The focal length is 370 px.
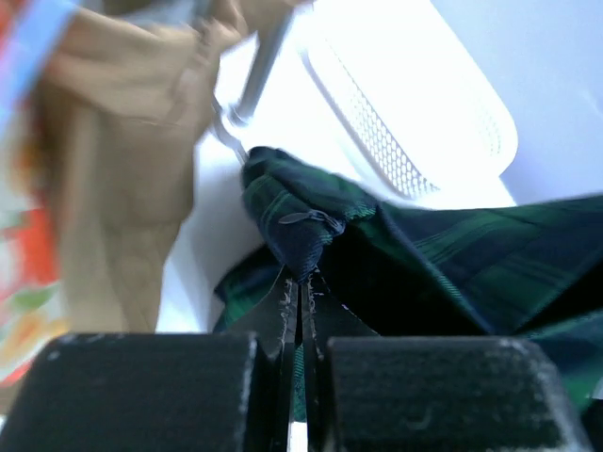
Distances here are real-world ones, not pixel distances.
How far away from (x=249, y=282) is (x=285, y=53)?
1.242 feet

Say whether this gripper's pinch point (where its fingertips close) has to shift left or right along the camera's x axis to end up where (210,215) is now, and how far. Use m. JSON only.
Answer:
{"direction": "left", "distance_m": 0.111}

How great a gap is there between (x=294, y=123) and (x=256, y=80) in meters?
0.143

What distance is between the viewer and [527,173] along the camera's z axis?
684mm

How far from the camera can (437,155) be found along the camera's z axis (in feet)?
2.026

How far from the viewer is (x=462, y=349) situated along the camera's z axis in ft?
0.111

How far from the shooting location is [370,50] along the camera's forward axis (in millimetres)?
646

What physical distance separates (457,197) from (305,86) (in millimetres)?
306

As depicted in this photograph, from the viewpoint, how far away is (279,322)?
87 mm

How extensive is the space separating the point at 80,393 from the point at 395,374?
0.090ft

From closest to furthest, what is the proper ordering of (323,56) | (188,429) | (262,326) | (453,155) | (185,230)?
(188,429) < (262,326) < (185,230) < (323,56) < (453,155)

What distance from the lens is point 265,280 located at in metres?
0.386

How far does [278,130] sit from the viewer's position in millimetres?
518

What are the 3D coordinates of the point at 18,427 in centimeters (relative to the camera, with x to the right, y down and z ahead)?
(-2.4, 1.6, 3.0)

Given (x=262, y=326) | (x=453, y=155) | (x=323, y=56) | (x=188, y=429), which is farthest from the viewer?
(x=453, y=155)

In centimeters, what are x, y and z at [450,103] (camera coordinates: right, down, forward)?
(25.9, -22.3, 64.8)

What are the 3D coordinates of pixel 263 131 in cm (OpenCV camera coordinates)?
(-5.7, -13.5, 50.7)

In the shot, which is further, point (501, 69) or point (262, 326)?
point (501, 69)

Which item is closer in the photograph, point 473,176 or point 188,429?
point 188,429

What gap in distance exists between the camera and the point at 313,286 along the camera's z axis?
0.114 meters

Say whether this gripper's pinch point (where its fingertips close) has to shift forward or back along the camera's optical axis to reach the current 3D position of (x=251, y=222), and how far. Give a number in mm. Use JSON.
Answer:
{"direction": "forward", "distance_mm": 307}

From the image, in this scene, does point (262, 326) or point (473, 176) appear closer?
point (262, 326)

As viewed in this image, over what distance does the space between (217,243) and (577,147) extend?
60.2 centimetres

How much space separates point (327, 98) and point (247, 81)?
0.648 ft

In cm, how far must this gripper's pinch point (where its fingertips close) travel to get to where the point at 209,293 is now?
28.7

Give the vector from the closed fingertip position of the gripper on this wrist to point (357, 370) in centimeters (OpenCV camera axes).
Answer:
(0.7, -0.5, -11.7)

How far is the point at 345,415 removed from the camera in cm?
3.1
